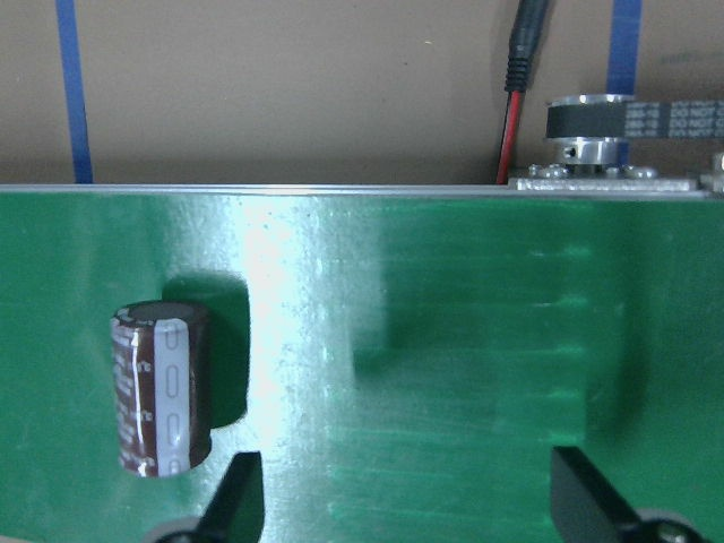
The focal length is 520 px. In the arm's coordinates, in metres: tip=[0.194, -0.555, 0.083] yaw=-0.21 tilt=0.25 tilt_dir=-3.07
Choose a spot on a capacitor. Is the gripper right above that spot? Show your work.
Capacitor: pixel (162, 372)
Going straight down, the gripper lands at: (413, 435)
Gap right in the image ≈ -0.080 m
Gap up in the image ≈ 0.025 m
Image right, in the arm's axes = (cos(yaw), sin(yaw)) = (cos(-0.21), sin(-0.21)) = (0.978, -0.208)
Image up, in the arm's axes = (-sin(yaw), cos(yaw)) = (0.208, 0.978)
Move = gap right × image right + gap up × image up = -0.080 × (0.978, -0.208) + 0.025 × (0.208, 0.978) = (-0.073, 0.041) m
Target = tip + move = (0.194, -0.555) + (-0.073, 0.041) = (0.121, -0.514) m
Distance to move = √((-0.073)² + 0.041²) = 0.084 m
Lined up (within 0.02 m)? 0.084 ≥ 0.02, so no
